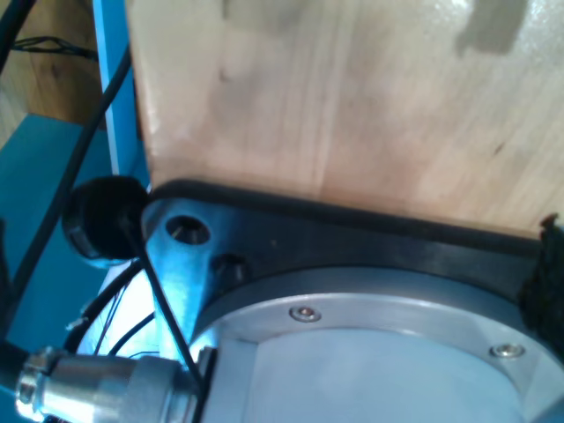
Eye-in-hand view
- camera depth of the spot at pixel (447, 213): 13.2 centimetres
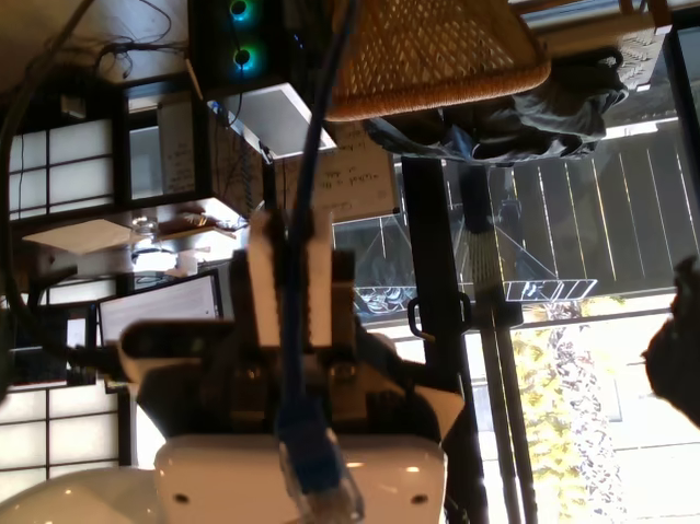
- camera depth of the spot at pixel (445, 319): 240.8 centimetres
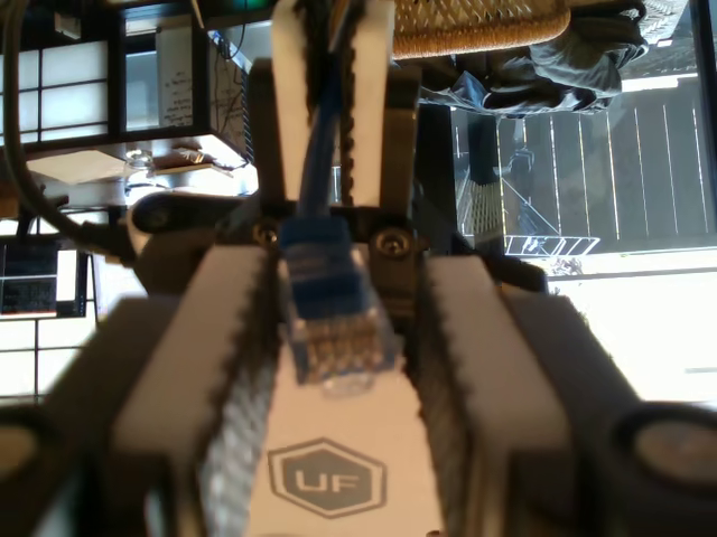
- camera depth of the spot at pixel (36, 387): 252.0 centimetres
